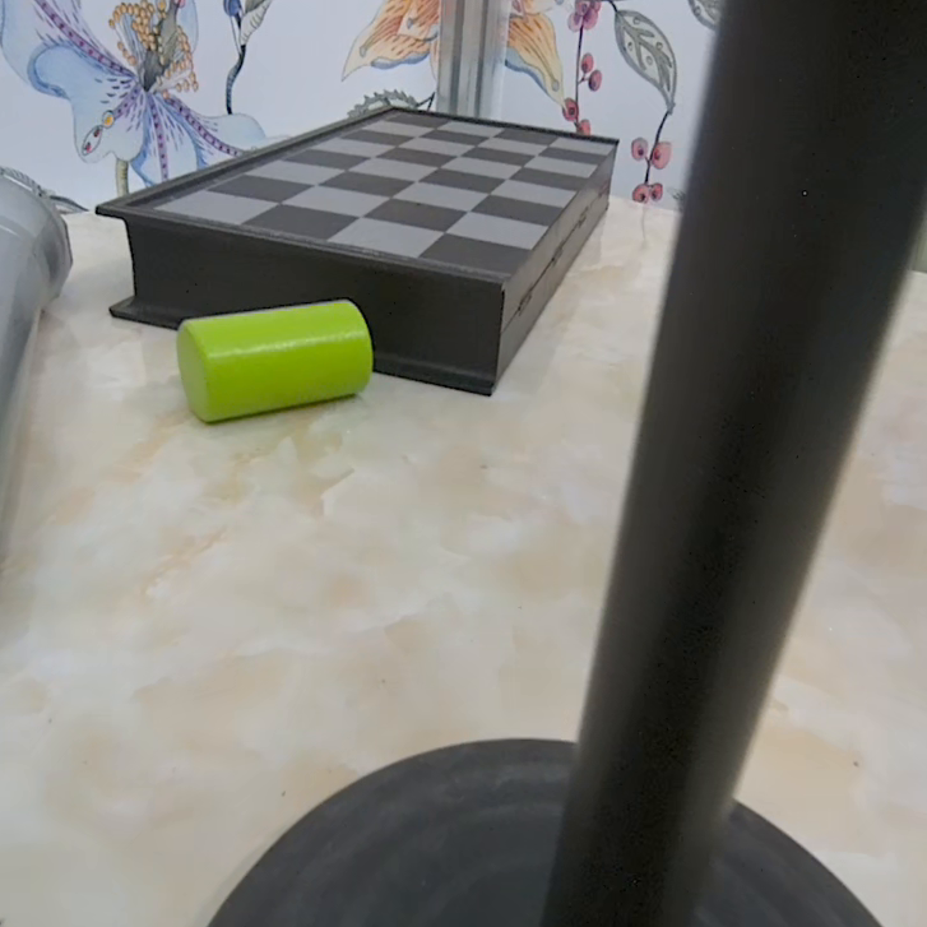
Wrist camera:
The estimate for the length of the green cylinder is 6.0 centimeters.
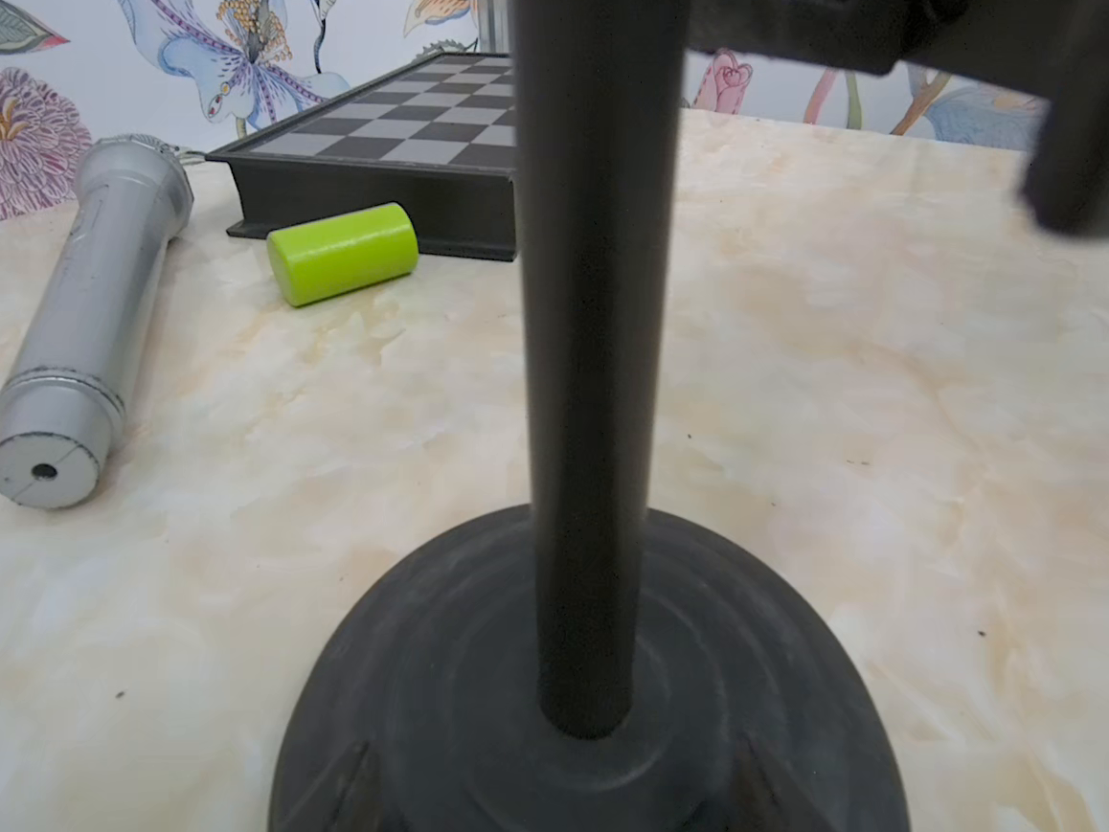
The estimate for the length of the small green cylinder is 6.0 centimeters.
